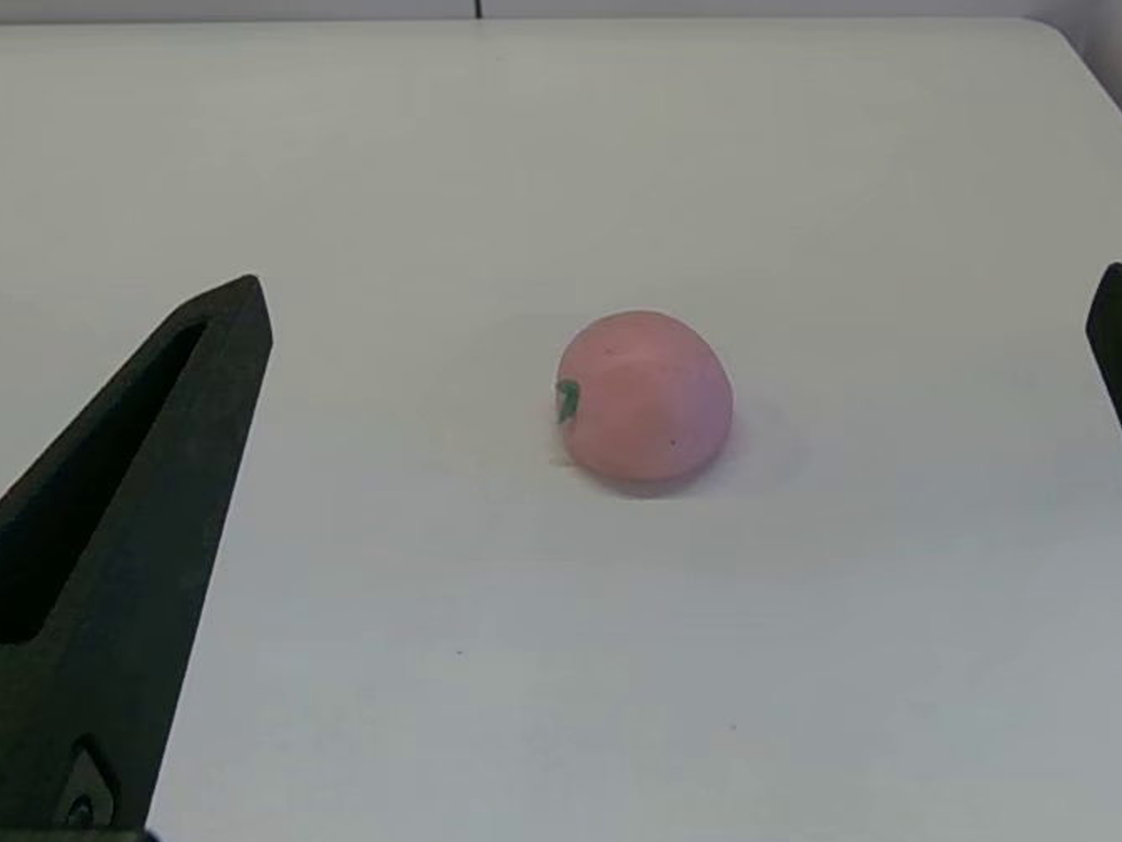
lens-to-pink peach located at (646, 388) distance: 34.4 cm
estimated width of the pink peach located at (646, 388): 5.8 cm
